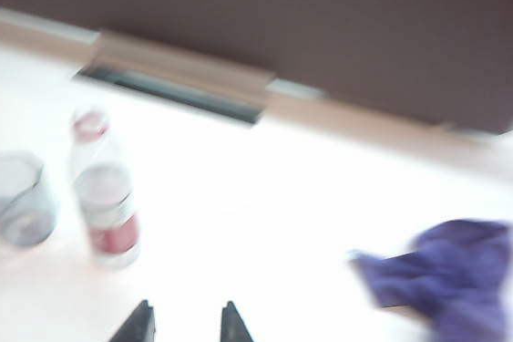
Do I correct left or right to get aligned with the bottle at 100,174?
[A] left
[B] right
A
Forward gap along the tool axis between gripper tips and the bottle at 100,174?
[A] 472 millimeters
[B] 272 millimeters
B
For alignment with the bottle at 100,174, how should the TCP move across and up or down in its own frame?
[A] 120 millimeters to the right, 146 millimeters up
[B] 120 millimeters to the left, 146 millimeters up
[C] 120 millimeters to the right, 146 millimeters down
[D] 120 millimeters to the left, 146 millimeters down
D
